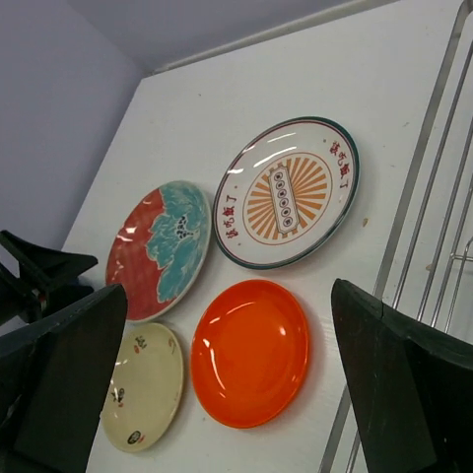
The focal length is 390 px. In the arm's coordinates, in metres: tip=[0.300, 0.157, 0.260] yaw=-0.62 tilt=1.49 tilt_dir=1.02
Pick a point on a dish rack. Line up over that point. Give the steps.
Dish rack: pixel (471, 270)
Spot straight below the gripper: (415, 395)
Offset right in the image ≈ 0.068 m
Offset up in the image ≈ 0.088 m
Image right, in the arm's axes = (cos(yaw), sin(yaw)) = (cos(-0.62), sin(-0.62)) = (0.814, -0.581)
Image up, in the arm's axes = (-sin(yaw), cos(yaw)) = (0.581, 0.814)
Move = offset right · image right + offset up · image up = 0.068 · (0.814, -0.581) + 0.088 · (0.581, 0.814) = (0.106, 0.032) m
Target = tip + move = (0.300, 0.157) + (0.106, 0.032) = (0.406, 0.189) m
Length of the move = √(0.106² + 0.032²) = 0.111 m
Lined up before moving (within 0.02 m)? 0.111 ≥ 0.02, so no
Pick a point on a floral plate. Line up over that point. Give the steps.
Floral plate: pixel (158, 251)
Spot straight below the gripper: (415, 395)
Offset right in the image ≈ -0.305 m
Offset up in the image ≈ 0.238 m
Image right, in the arm's axes = (cos(yaw), sin(yaw)) = (cos(-0.62), sin(-0.62)) = (0.814, -0.581)
Image up, in the arm's axes = (-sin(yaw), cos(yaw)) = (0.581, 0.814)
Move = offset right · image right + offset up · image up = -0.305 · (0.814, -0.581) + 0.238 · (0.581, 0.814) = (-0.110, 0.371) m
Target = tip + move = (0.300, 0.157) + (-0.110, 0.371) = (0.190, 0.528) m
Length of the move = √((-0.110)² + 0.371²) = 0.387 m
Lined up before moving (within 0.02 m)? 0.387 ≥ 0.02, so no
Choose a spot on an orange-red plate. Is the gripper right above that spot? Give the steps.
Orange-red plate: pixel (252, 339)
Spot straight below the gripper: (415, 395)
Offset right in the image ≈ -0.149 m
Offset up in the image ≈ 0.077 m
Image right, in the arm's axes = (cos(yaw), sin(yaw)) = (cos(-0.62), sin(-0.62)) = (0.814, -0.581)
Image up, in the arm's axes = (-sin(yaw), cos(yaw)) = (0.581, 0.814)
Move = offset right · image right + offset up · image up = -0.149 · (0.814, -0.581) + 0.077 · (0.581, 0.814) = (-0.077, 0.149) m
Target = tip + move = (0.300, 0.157) + (-0.077, 0.149) = (0.223, 0.306) m
Length of the move = √((-0.077)² + 0.149²) = 0.168 m
Lined up (within 0.02 m)? 0.168 ≥ 0.02, so no
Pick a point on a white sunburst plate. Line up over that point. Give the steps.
White sunburst plate: pixel (285, 194)
Spot straight below the gripper: (415, 395)
Offset right in the image ≈ -0.090 m
Offset up in the image ≈ 0.241 m
Image right, in the arm's axes = (cos(yaw), sin(yaw)) = (cos(-0.62), sin(-0.62)) = (0.814, -0.581)
Image up, in the arm's axes = (-sin(yaw), cos(yaw)) = (0.581, 0.814)
Move = offset right · image right + offset up · image up = -0.090 · (0.814, -0.581) + 0.241 · (0.581, 0.814) = (0.067, 0.248) m
Target = tip + move = (0.300, 0.157) + (0.067, 0.248) = (0.367, 0.405) m
Length of the move = √(0.067² + 0.248²) = 0.257 m
Lined up before moving (within 0.02 m)? 0.257 ≥ 0.02, so no
